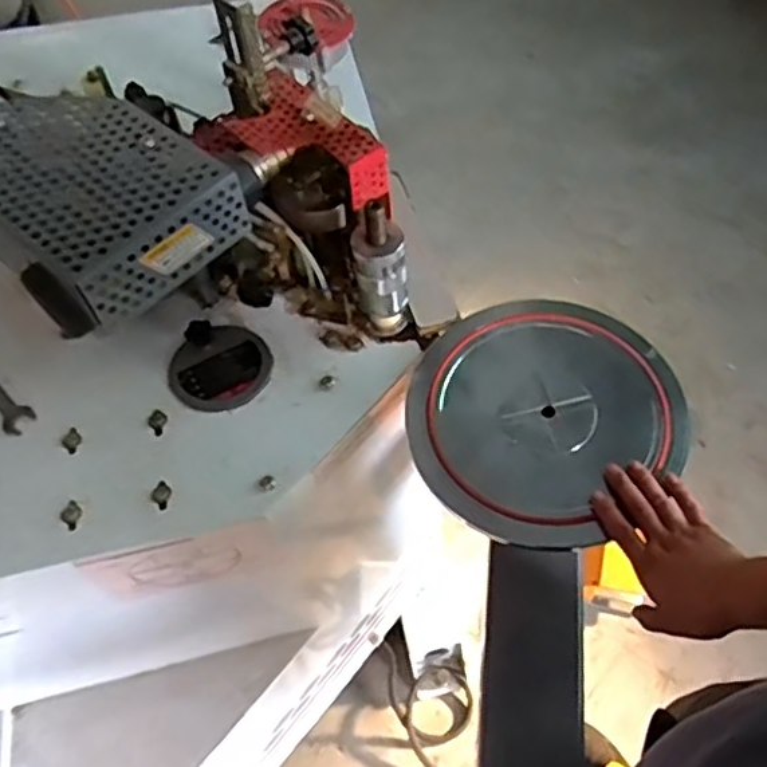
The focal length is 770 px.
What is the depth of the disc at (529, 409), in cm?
80.8
